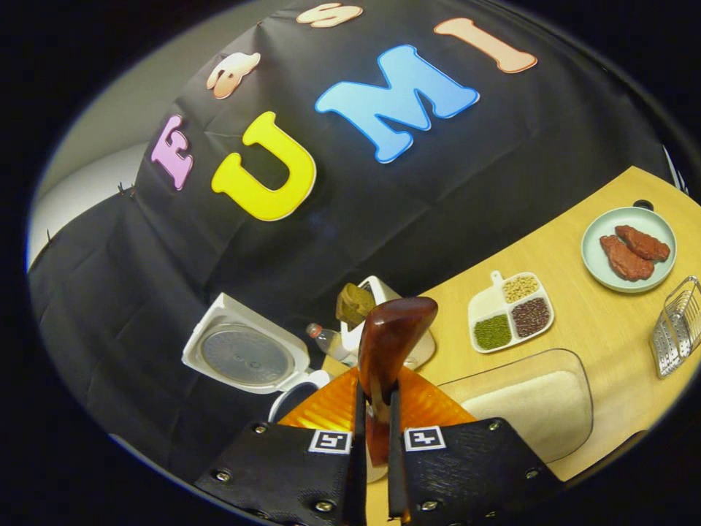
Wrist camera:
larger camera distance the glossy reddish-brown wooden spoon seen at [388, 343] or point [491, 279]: point [491, 279]
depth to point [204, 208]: 68.6 cm
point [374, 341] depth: 8.8 cm
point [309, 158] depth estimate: 55.0 cm
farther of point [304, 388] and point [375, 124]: point [375, 124]
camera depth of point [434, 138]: 46.5 cm
